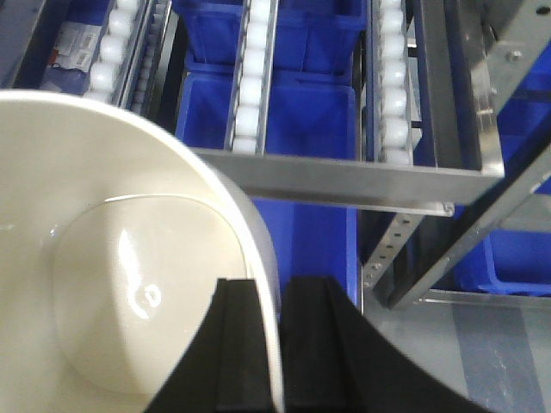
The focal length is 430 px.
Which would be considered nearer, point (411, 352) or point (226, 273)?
point (226, 273)

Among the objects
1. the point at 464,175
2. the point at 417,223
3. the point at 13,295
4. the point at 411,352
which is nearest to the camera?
the point at 13,295

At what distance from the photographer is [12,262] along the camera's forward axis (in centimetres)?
16.2

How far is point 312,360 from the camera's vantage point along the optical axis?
0.082 m

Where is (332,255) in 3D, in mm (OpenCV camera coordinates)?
(119, 131, 869)

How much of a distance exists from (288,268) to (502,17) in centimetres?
62.9

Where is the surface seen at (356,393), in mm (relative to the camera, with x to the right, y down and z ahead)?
(13, 33, 70)

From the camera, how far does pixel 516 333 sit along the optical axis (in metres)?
1.134

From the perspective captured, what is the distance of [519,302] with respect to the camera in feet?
3.318

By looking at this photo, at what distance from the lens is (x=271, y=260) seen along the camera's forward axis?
116 mm

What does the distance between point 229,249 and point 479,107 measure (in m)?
0.318

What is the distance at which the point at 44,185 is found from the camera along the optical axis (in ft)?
0.505

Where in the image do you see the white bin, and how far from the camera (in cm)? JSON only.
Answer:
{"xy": [112, 257], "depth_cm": 17.9}

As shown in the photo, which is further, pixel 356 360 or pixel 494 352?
pixel 494 352

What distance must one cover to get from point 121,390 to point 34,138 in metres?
0.105

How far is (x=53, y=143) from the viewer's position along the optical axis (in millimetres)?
132

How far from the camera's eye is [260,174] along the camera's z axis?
1.281 feet

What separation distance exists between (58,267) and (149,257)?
0.121 feet
